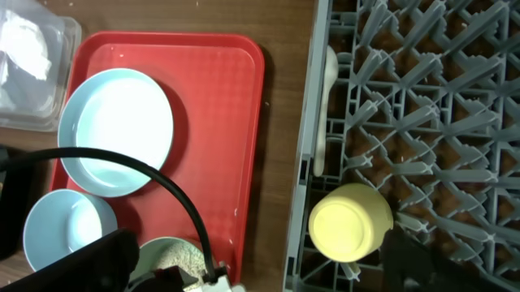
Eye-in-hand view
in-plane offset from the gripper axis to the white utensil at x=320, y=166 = 7.3 cm to the right, 8.1 cm down
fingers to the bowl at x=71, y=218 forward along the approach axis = 23.0 cm
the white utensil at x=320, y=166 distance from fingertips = 23.0 cm
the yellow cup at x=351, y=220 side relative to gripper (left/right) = right
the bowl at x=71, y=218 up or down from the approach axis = down
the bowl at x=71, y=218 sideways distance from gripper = 27.4 cm to the left
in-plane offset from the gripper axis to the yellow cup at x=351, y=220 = 8.1 cm to the right, 8.2 cm down
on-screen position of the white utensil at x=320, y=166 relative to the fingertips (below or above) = above
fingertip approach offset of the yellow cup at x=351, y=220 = 10.9 cm
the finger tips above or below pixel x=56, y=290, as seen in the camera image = above
